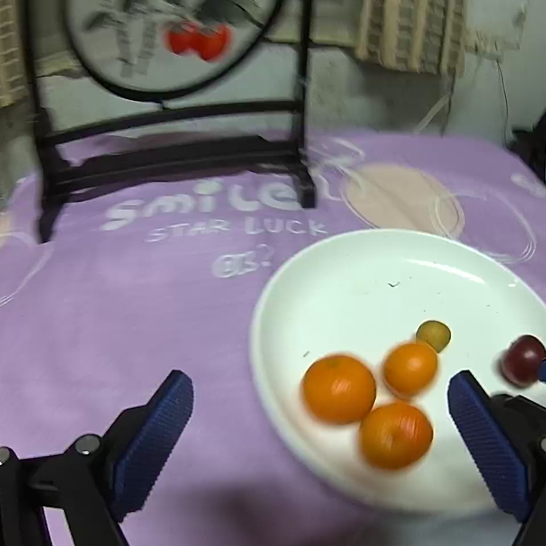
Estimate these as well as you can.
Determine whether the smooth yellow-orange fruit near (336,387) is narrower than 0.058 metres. Yes.
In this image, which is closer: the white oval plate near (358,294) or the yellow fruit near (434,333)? The yellow fruit.
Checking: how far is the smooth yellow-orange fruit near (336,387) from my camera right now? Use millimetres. ~190 millimetres.
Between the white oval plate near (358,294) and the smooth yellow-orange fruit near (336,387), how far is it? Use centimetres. ~12.2 centimetres.
